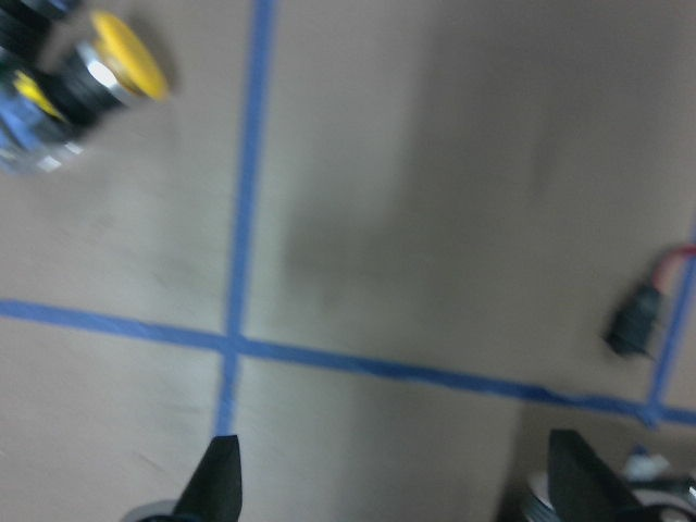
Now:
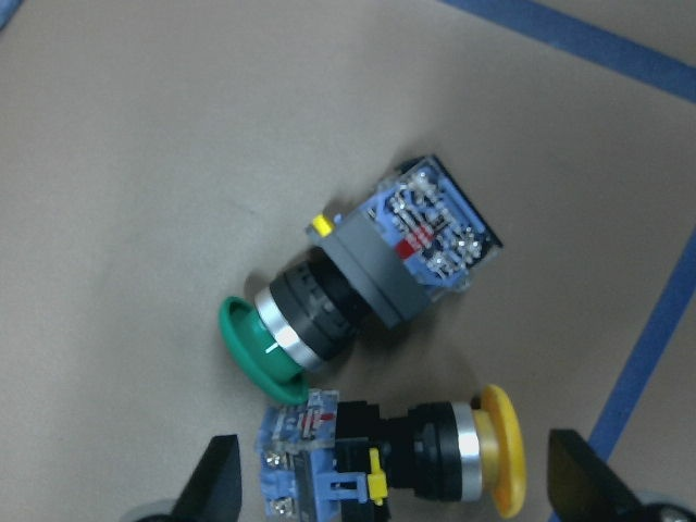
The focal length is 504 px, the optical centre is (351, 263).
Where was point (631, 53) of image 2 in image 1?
out of view
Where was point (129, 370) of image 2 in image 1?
out of view
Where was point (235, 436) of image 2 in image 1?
on the gripper
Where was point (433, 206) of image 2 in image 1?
out of view
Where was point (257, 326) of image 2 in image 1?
out of view
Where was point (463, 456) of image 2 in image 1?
[106, 89]
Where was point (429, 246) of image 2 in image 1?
out of view
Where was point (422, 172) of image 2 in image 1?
out of view
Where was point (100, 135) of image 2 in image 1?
out of view
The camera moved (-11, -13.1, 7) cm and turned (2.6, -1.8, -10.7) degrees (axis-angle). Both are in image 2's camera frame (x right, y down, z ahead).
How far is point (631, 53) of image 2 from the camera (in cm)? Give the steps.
Match in image 1: out of view, so can't triangulate
Depth ≈ 15.6 cm
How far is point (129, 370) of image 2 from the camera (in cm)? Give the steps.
Match in image 1: out of view, so can't triangulate
Depth ≈ 17.8 cm
